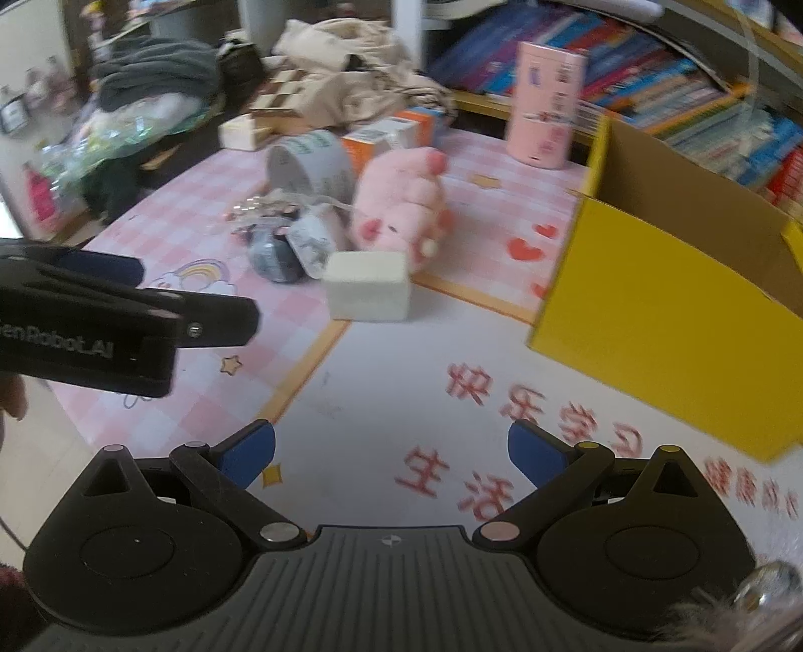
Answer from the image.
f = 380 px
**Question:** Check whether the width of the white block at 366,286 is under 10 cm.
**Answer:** yes

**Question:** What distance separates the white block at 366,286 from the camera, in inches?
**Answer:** 9.3 in

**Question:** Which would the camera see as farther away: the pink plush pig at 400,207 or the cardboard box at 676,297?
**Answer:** the pink plush pig

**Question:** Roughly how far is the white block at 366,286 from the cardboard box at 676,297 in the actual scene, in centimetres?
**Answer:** 18.4 cm

